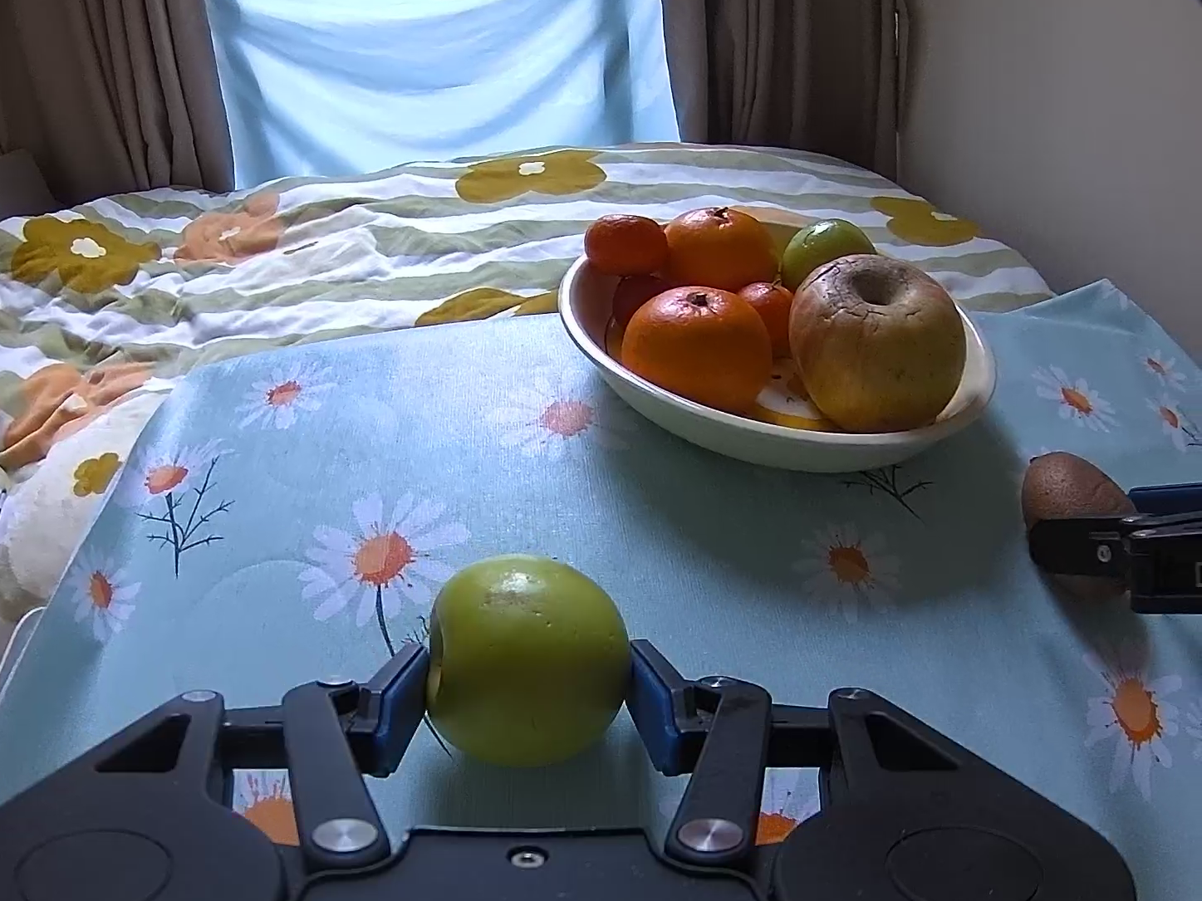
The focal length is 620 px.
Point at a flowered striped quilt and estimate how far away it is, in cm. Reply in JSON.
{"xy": [60, 329], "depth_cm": 76.6}
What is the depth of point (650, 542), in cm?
20.7
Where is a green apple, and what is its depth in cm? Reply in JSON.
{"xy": [530, 643], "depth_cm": 12.5}
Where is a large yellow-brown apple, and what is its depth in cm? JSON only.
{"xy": [876, 332], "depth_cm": 18.1}
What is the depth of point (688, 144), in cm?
107.9
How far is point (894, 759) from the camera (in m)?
0.082
